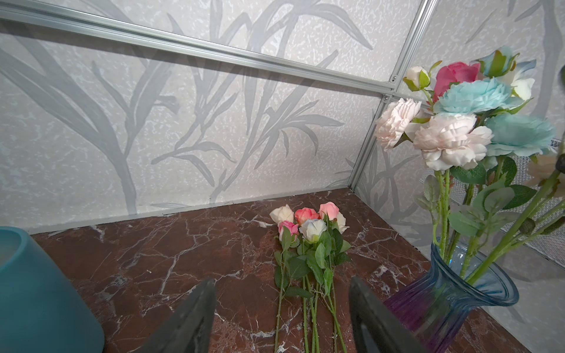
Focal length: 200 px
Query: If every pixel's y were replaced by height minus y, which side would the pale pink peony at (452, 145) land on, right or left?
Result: Right
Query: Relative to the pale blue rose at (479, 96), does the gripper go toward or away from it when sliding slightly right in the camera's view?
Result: Toward
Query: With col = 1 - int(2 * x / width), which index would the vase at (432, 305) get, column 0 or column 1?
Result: Column 0
